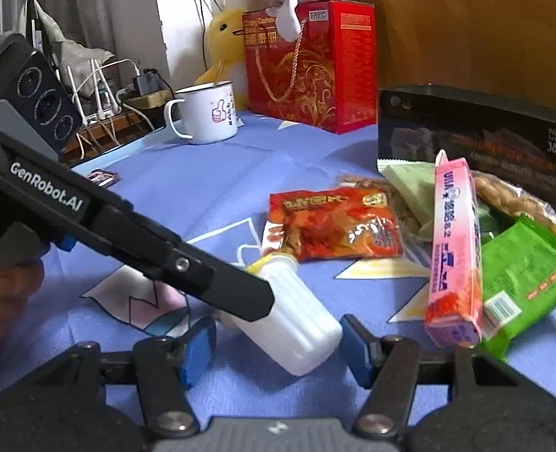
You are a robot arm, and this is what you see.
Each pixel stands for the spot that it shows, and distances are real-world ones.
Length of the straight line joining the spot at pixel (493,108) and the spot at pixel (287,374)? No need to be exact.

~24 centimetres

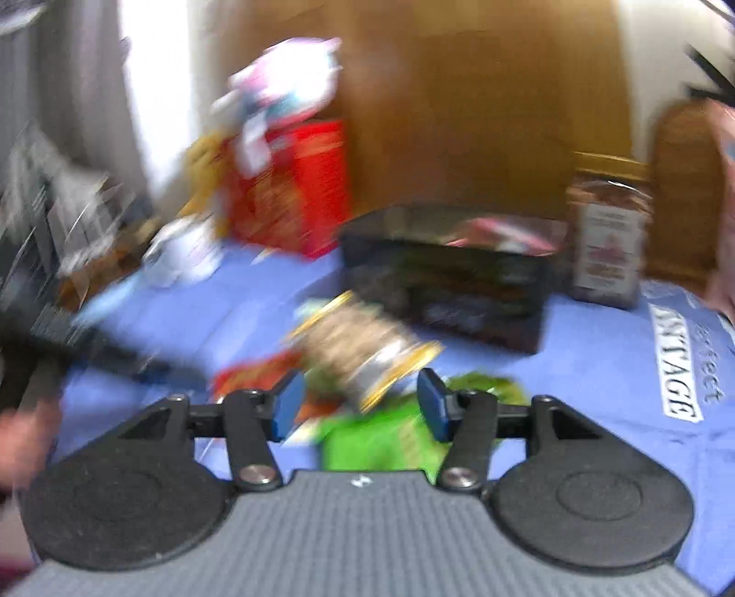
Length of the straight line joining the spot at pixel (426,218) and the spot at pixel (358,270)? No need to be exact.

~12 centimetres

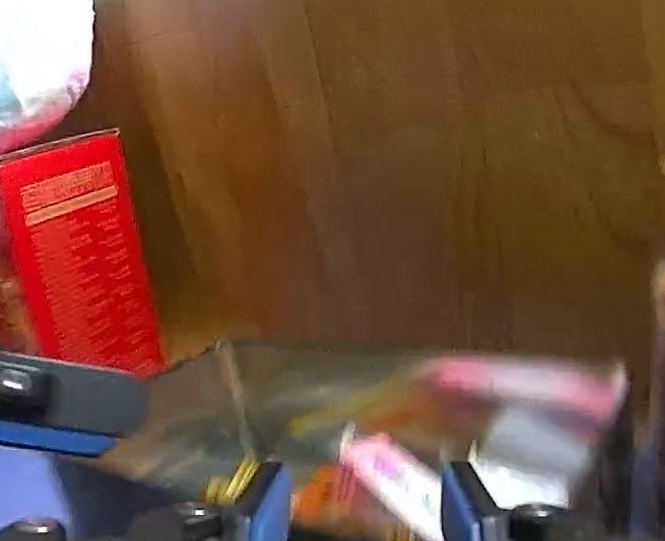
Length of the straight line joining the spot at pixel (229,417) and the spot at pixel (198,30)? No need to be exact.

~26 centimetres

